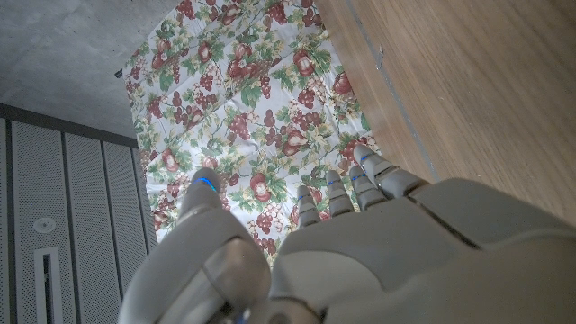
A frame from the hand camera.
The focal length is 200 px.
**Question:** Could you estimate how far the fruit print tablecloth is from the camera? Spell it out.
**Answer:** Seventy centimetres.

